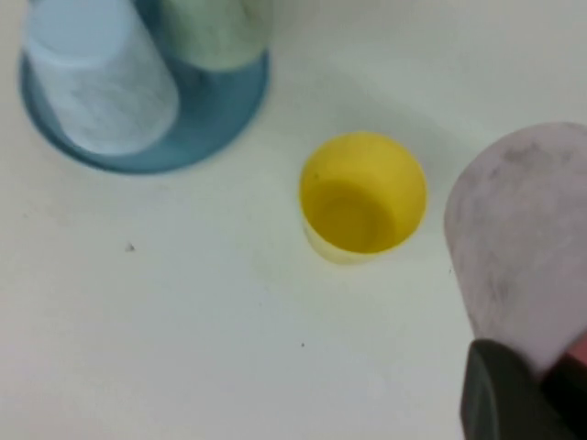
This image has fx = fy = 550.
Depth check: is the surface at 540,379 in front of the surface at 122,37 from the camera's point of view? yes
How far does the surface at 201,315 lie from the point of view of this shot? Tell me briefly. From the lens, the surface at 201,315 is about 39.1cm away.
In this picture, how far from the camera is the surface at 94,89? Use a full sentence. The distance from the camera to the surface at 94,89 is 29.6cm.
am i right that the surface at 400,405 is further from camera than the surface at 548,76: no
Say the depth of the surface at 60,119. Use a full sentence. Seen from the camera, the surface at 60,119 lies at a depth of 33.4cm.
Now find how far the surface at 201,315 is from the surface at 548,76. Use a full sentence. In the real scene, the surface at 548,76 and the surface at 201,315 are separated by 34.5cm, point to point.
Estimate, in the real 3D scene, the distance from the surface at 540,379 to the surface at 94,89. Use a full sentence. Taking depth into account, the surface at 540,379 and the surface at 94,89 are 26.6cm apart.
